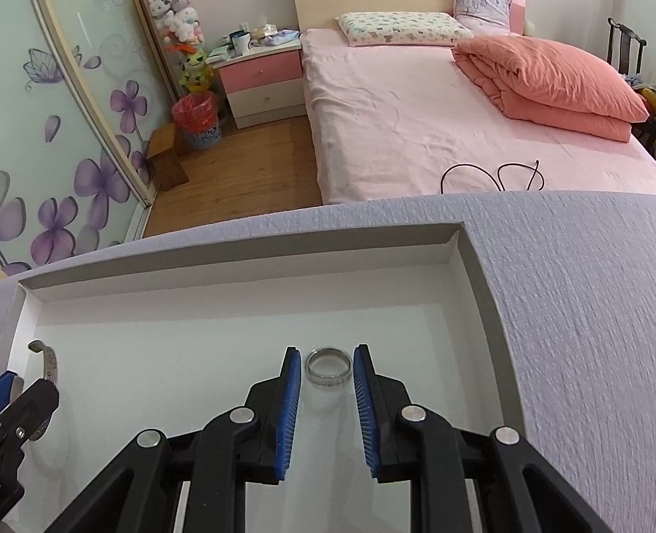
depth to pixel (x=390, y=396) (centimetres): 8.0
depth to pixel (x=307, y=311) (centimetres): 15.7
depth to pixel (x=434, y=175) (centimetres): 64.7
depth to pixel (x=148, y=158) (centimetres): 128.6
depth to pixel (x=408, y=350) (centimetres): 14.2
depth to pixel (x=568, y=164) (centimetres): 65.9
